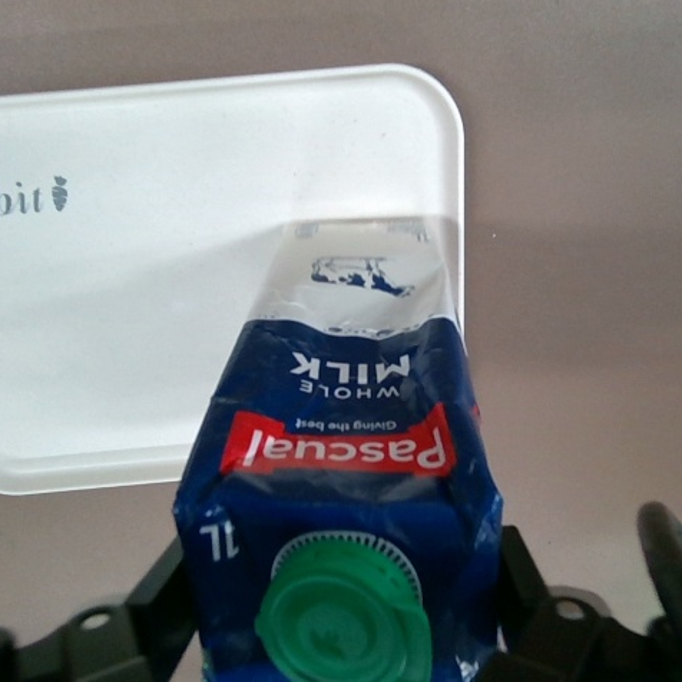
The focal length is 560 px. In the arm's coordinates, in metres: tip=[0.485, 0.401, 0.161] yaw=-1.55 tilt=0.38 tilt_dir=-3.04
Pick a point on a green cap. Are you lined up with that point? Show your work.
Green cap: at (343, 618)
Spot straight below the gripper: (352, 312)
Error right in the picture ≈ 0.000 m
Error up in the picture ≈ 0.027 m (measured in the arm's xy plane; from this camera angle, the point appears below the landing spot)
Picture right, in the arm's axes = (cos(yaw), sin(yaw)) = (cos(-1.55), sin(-1.55)) = (0.021, -1.000)
Picture up, in the arm's axes = (-sin(yaw), cos(yaw)) = (1.000, 0.021)
Move = error right × picture right + error up × picture up = 0.000 × (0.021, -1.000) + 0.027 × (1.000, 0.021) = (0.027, 0.001) m
Goal = tip + move = (0.485, 0.401) + (0.027, 0.001) = (0.512, 0.402) m
Distance to move = √(0.027² + 0.001²) = 0.027 m
Lined up (within 0.02 m)? 0.027 ≥ 0.02, so no
